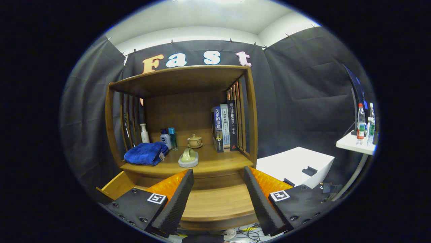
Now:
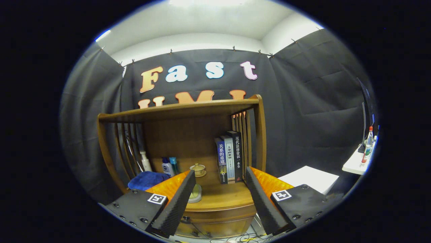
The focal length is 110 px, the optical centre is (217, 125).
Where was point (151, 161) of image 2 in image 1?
[149, 135]
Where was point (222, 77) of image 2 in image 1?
[218, 64]
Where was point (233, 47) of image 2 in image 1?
[230, 39]
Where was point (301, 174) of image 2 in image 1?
[295, 154]
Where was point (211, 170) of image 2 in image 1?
[208, 143]
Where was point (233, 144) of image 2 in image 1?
[228, 110]
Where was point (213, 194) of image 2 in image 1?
[210, 160]
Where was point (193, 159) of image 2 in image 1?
[191, 131]
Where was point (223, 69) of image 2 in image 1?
[219, 57]
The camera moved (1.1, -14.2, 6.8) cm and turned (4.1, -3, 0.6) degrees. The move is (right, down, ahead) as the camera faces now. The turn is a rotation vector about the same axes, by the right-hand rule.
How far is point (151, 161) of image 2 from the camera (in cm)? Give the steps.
In image 1: (149, 135)
Lens distortion: too large to triangulate
Depth by eye ≈ 63.1 cm
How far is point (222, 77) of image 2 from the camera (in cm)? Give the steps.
In image 1: (218, 64)
Lens distortion: too large to triangulate
Depth by eye ≈ 106.6 cm
